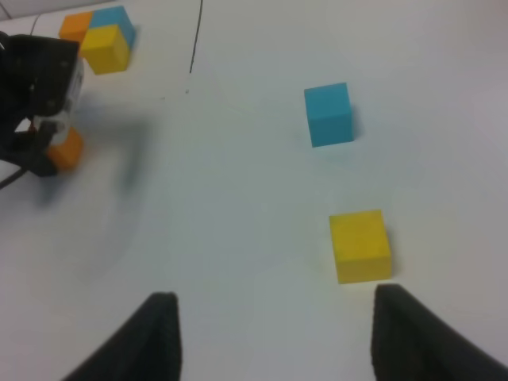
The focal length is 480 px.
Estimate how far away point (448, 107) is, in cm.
45.5
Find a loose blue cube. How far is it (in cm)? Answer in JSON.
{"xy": [329, 113], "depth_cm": 43.1}
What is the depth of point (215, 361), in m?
0.35
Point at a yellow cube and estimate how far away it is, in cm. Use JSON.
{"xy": [361, 245], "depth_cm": 35.4}
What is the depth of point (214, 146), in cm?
48.7
